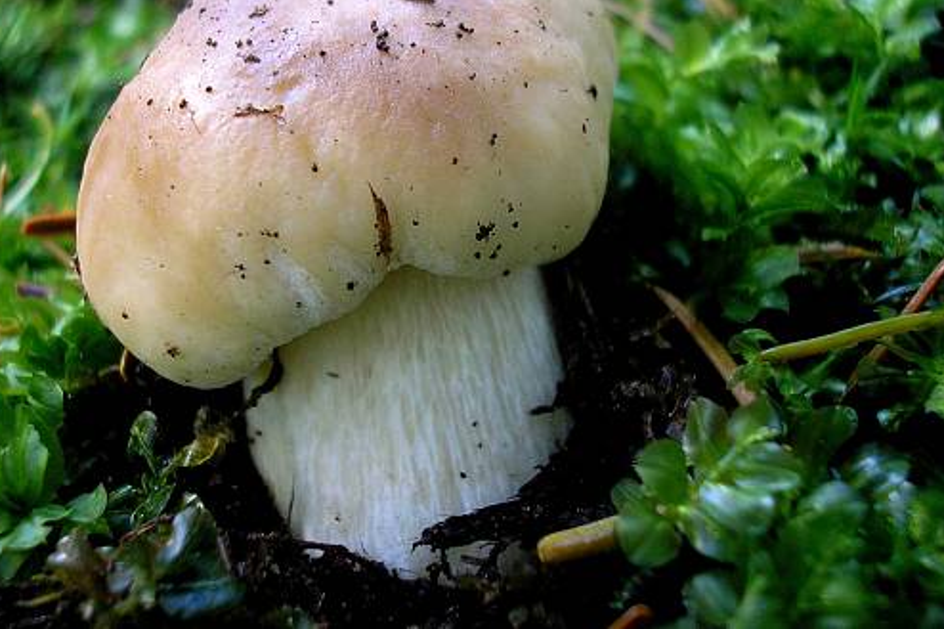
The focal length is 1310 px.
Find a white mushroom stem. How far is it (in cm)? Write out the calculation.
Location: (411, 413)
Edges: (281, 509), (549, 314)
Apparent span = √((549 - 281)² + (509 - 314)²) = 331 px
Physical span ≈ 3.9 cm
Distance from the camera = focal length · physical span / apparent span = 1310 · 3.9 / 331 = 15.4 cm
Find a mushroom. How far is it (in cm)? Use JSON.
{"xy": [364, 213], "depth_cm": 13.6}
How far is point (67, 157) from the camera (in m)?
0.217
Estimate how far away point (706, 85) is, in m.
0.188
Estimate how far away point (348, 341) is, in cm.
15.5
